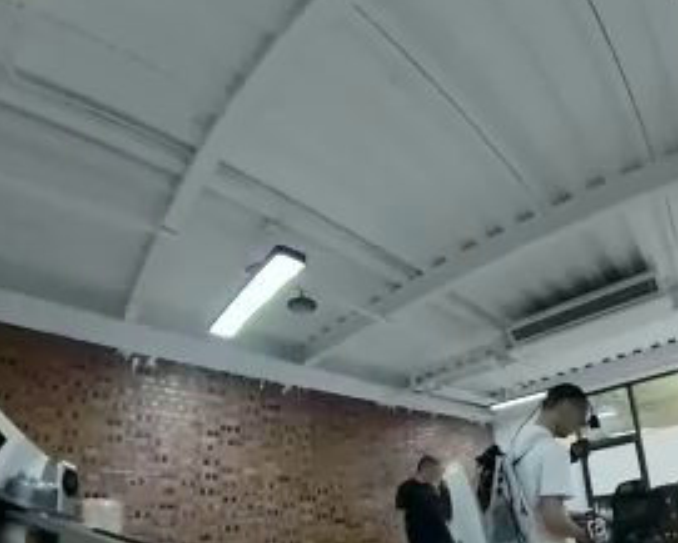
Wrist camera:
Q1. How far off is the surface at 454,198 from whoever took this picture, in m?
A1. About 2.58 m.

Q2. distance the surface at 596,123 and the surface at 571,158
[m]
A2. Somewhere around 0.28 m.

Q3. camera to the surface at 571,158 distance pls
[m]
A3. About 2.13 m.

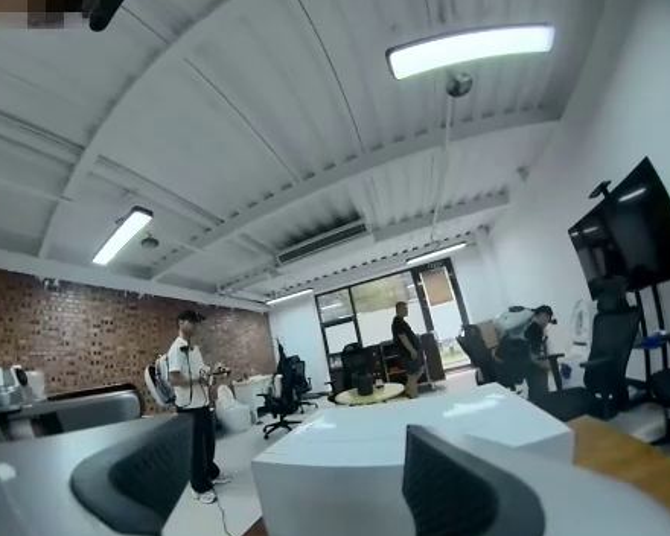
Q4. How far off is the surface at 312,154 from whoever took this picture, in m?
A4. About 2.37 m.

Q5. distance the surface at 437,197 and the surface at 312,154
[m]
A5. Somewhere around 2.02 m.

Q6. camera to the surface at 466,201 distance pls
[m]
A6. About 3.71 m.

